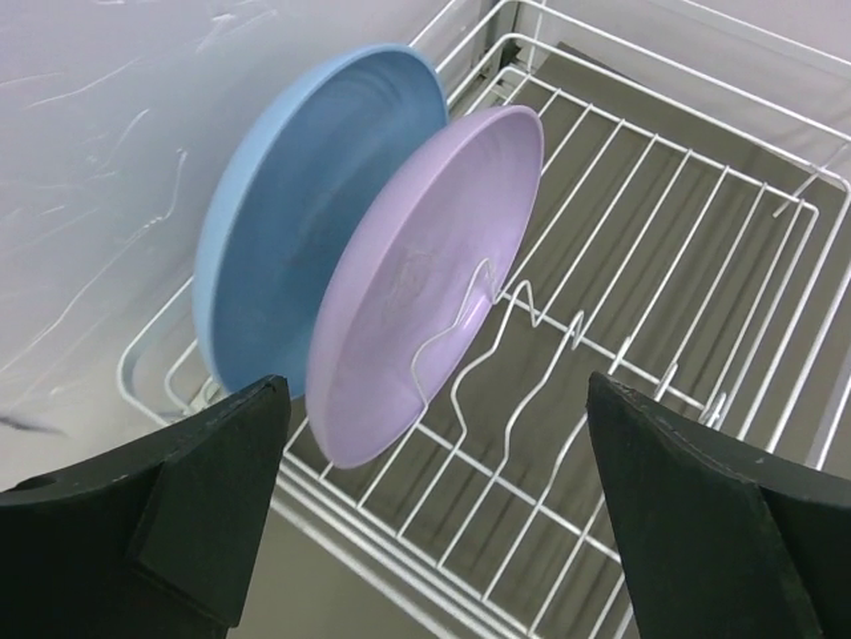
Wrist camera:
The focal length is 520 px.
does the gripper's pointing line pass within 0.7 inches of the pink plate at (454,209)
nope
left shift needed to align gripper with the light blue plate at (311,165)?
yep
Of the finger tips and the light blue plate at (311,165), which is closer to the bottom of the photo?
the finger tips
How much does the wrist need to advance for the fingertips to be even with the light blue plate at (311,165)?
around 5.3 inches
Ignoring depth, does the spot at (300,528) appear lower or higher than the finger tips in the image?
lower
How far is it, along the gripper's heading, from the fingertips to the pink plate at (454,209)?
around 5.2 inches
